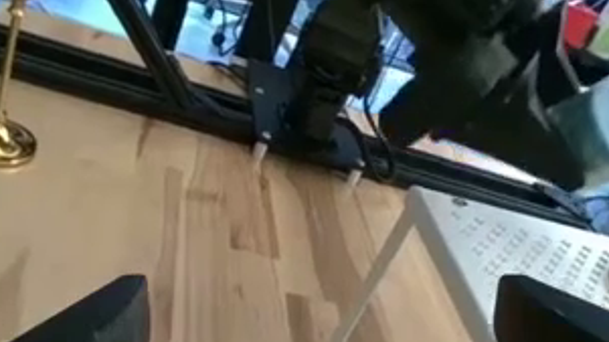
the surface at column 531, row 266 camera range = 36.1 centimeters.
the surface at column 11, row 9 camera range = 46.7 centimeters.
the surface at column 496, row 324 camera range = 10.8 centimeters.
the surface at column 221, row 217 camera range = 56.6 centimeters.
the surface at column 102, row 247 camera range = 47.2 centimeters.
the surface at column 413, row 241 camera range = 65.7 centimeters.
